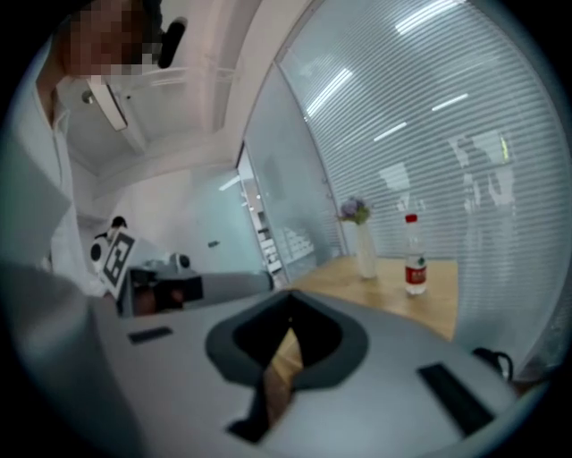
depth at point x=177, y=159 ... 202 cm
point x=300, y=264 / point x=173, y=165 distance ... 286 cm
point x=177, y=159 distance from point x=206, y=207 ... 122 cm
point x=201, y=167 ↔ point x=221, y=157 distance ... 45 cm
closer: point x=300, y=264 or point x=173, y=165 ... point x=300, y=264
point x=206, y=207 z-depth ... 208 cm
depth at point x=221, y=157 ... 237 cm
